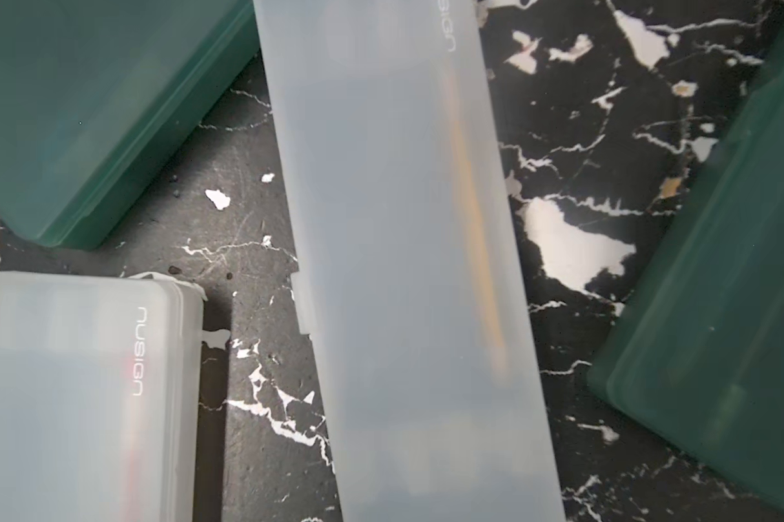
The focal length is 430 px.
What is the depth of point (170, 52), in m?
0.137
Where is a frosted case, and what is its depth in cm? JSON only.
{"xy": [407, 280], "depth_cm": 13.7}
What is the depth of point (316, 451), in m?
0.162
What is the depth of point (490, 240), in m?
0.136
